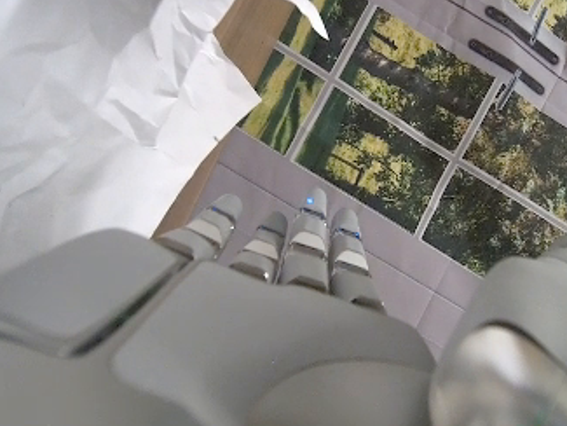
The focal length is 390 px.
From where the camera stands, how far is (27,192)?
21.5 cm

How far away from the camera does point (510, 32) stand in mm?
476

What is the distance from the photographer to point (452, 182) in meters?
0.50

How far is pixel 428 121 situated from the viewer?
504 millimetres

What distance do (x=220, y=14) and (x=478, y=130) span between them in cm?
38.3

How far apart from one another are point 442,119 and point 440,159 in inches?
2.04

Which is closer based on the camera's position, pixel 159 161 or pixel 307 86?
pixel 159 161

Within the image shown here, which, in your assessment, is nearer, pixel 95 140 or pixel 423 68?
pixel 95 140

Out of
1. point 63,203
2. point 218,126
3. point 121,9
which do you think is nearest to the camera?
point 121,9

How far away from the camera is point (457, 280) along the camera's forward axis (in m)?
0.51

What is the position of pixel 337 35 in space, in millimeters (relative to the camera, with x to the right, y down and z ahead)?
(76, -224, 516)

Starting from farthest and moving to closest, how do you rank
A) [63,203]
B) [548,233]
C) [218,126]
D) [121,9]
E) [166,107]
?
[548,233] > [218,126] > [166,107] > [63,203] > [121,9]

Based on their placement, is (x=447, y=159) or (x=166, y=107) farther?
(x=447, y=159)

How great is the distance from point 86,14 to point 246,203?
339 millimetres

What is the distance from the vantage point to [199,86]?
1.033 ft

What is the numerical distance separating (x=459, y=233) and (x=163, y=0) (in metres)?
0.44

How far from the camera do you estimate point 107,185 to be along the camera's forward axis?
0.28 meters

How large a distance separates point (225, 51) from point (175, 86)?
10.6 centimetres

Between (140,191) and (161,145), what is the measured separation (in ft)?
0.11

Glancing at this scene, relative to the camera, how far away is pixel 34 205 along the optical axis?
225 mm

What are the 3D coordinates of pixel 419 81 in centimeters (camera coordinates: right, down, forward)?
(18.9, -16.9, 50.3)

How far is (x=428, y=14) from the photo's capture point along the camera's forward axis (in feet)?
1.63

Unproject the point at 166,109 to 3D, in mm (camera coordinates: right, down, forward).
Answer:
(-78, -69, 295)
